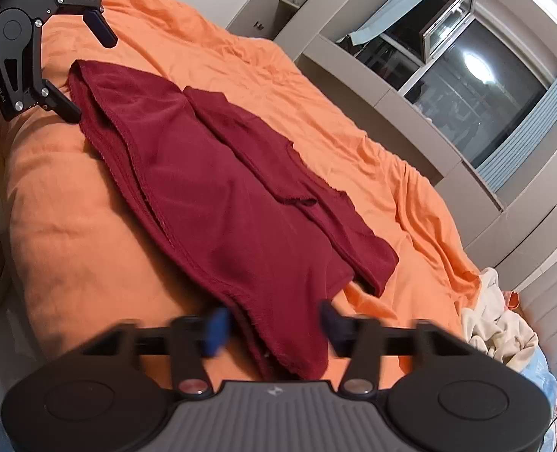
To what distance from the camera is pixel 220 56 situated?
929 millimetres

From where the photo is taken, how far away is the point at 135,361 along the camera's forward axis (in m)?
0.065

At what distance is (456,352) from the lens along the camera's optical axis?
0.218 ft

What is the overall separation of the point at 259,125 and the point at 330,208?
245 mm

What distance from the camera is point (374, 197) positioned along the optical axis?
0.802m

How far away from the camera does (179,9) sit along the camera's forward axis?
0.744m

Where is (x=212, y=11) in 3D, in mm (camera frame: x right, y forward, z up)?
(-465, 1543, 1550)

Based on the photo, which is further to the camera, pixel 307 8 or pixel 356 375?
pixel 307 8

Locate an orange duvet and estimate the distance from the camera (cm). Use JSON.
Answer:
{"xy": [83, 239], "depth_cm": 12.0}

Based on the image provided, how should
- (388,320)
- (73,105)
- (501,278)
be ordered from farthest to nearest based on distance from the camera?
(501,278)
(388,320)
(73,105)

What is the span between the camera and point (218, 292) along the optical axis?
133mm

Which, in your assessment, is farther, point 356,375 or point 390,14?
point 390,14

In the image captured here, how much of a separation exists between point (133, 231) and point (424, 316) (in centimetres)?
46.3

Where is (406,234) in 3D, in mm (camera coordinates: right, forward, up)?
(334, 681, -19)

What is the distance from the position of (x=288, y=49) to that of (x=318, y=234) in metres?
1.993

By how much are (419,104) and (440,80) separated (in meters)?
0.349

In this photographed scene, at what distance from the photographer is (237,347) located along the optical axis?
0.133 metres

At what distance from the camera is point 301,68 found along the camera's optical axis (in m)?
1.923
